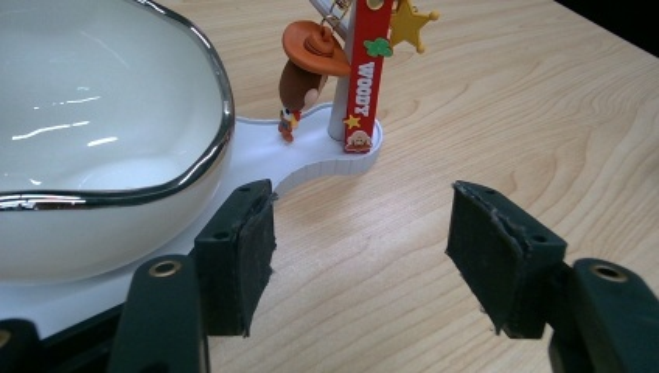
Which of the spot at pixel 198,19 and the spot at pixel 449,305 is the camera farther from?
the spot at pixel 198,19
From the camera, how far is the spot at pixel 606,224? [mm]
around 234 mm
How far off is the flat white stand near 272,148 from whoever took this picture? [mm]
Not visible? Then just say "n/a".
around 220 mm
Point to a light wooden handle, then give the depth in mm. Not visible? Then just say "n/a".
n/a
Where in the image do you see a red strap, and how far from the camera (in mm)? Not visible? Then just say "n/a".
369,80, 181 mm
